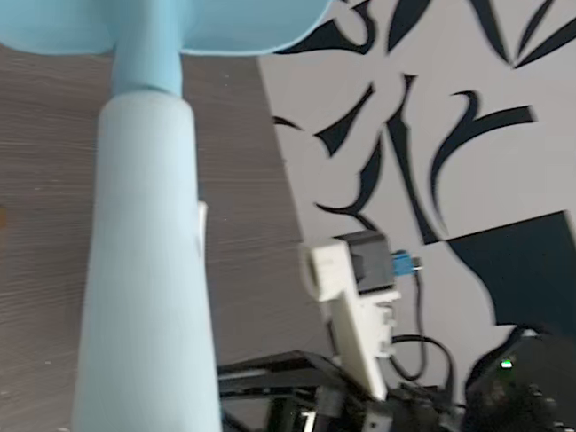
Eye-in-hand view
<question>Check whether the distance from the camera to pixel [405, 99] exceeds 180 centimeters. Reply YES or NO.</question>
<answer>NO.</answer>
<question>From the camera's point of view, which is nearer: pixel [454, 427] or pixel [497, 205]?</question>
<answer>Pixel [454, 427].</answer>
<question>Is it pixel [294, 98] or pixel [544, 87] that's farther from the camera?</question>
<answer>Pixel [294, 98].</answer>
<question>Not the pixel distance, the real one: how far is pixel [544, 87] from pixel [423, 174]?</question>
<answer>About 15.7 centimeters.</answer>
<question>camera to pixel [423, 174] distance pls</question>
<answer>About 83.2 centimeters.</answer>
<question>Report the depth value at pixel [501, 124].</question>
<answer>About 79.1 centimeters.</answer>
